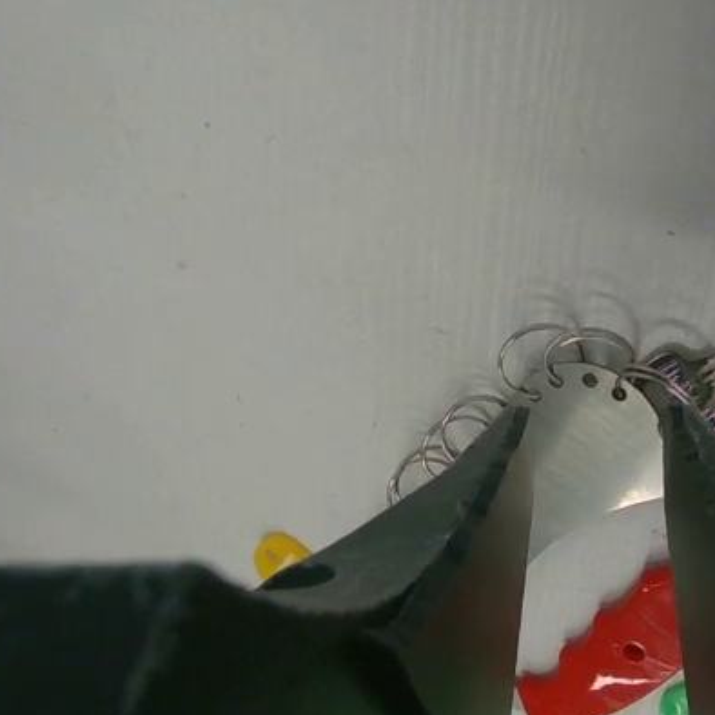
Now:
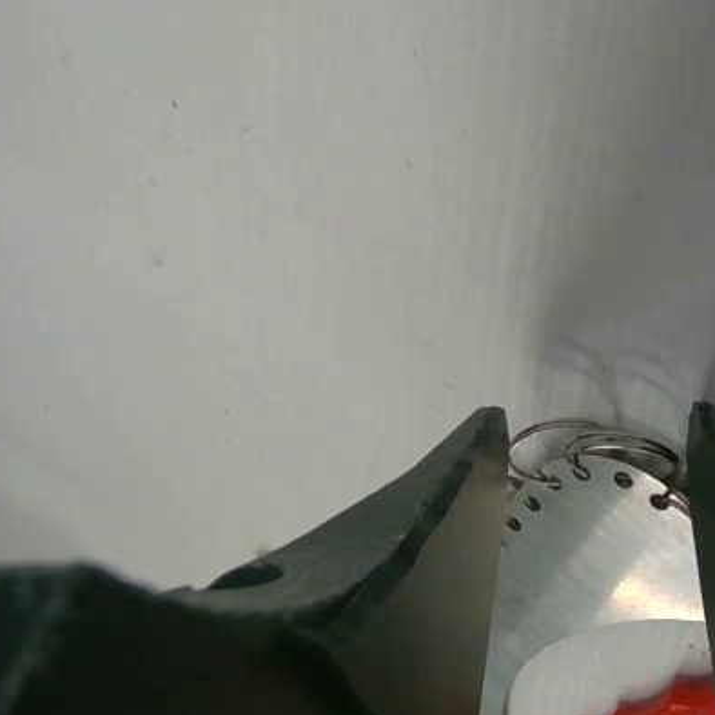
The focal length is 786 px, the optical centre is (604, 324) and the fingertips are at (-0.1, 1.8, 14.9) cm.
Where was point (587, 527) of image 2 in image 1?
[563, 430]
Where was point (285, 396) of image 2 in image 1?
[296, 369]
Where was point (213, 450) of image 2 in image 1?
[225, 438]
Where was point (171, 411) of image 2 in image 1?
[186, 405]
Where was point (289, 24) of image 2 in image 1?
[310, 51]
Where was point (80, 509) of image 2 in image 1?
[86, 528]
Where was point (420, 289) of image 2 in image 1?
[416, 251]
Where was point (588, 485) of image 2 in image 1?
[562, 391]
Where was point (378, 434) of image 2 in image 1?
[380, 389]
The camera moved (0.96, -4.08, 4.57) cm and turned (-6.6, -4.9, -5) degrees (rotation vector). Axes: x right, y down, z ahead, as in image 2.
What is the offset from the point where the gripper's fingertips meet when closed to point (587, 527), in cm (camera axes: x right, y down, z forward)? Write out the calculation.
Same point in image 1: (563, 430)
Lens distortion: small
Without the rotation = (563, 430) rotated by (6.6, 4.9, 5) degrees = (625, 338)
Shift in y = 338 - 527 = -189 px
Pixels from centre = 338 - 324 = 14 px
Depth = (focal length · move down - pixels from centre · move ahead) / shift = (786 · (-4.08) - 14 · 4.57) / (-189) = (-3206.88 - 63.98) / (-189) = -3270.86 / (-189) = 17.3 cm
Right of the camera = (x - centre x) · depth / focal length = (587 - 604) · 17.3 / 786 = -0.4 cm
Down from the camera = (y - centre y) · depth / focal length = (527 - 324) · 17.3 / 786 = 4.5 cm
From the fingertips = (right, down, depth) - fingertips = (-0.4, 4.5, 17.3) - (-0.1, 1.8, 14.9) = (-0.3, 2.7, 2.4) cm
Is that point where the fingertips would close? no
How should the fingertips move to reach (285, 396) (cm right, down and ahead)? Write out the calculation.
Same point in image 1: (296, 369)
Lens distortion: small
Without the rotation = (296, 369) rotated by (6.6, 4.9, 5) degrees = (372, 255)
Shift in y = 255 - 396 = -141 px
Pixels from centre = 255 - 324 = -69 px
Depth = (focal length · move down - pixels from centre · move ahead) / shift = (786 · (-4.08) - (-69) · 4.57) / (-141) = (-3206.88 - (-315.33)) / (-141) = -2891.55 / (-141) = 20.5 cm
Right of the camera = (x - centre x) · depth / focal length = (285 - 604) · 20.5 / 786 = -8.3 cm
Down from the camera = (y - centre y) · depth / focal length = (396 - 324) · 20.5 / 786 = 1.9 cm
From the fingertips = (right, down, depth) - fingertips = (-8.3, 1.9, 20.5) - (-0.1, 1.8, 14.9) = (-8.2, 0.1, 5.6) cm
Is that point where the fingertips would close? no
